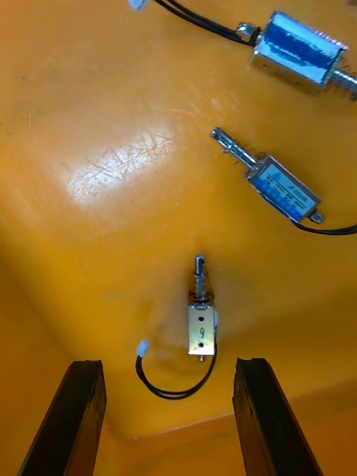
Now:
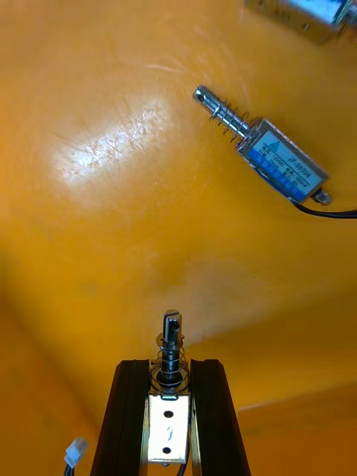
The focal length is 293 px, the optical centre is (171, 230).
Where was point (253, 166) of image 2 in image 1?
[259, 192]
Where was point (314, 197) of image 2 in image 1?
[310, 217]
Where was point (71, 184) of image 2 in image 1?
[102, 205]
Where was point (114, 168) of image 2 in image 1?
[140, 192]
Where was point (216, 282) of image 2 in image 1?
[227, 290]
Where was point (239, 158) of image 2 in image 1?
[247, 185]
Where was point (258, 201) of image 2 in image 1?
[263, 221]
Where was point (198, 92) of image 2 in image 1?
[214, 132]
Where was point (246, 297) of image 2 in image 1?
[253, 304]
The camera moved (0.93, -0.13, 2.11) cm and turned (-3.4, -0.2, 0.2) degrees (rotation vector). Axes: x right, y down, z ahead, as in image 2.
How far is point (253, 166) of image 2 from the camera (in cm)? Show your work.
In image 1: (259, 192)
Lens distortion: small
With the camera's turn undone = (259, 192) rotated by (3.4, 0.2, -0.2) degrees = (261, 174)
Shift in x = 261 - 253 = 8 px, too small to triangulate
Estimated depth ≈ 10.2 cm
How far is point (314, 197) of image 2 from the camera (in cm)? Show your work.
In image 1: (310, 217)
Lens distortion: small
With the camera's turn undone = (310, 217) rotated by (3.4, 0.2, -0.2) degrees = (312, 199)
Shift in x = 312 - 314 = -2 px, too small to triangulate
Estimated depth ≈ 10.7 cm
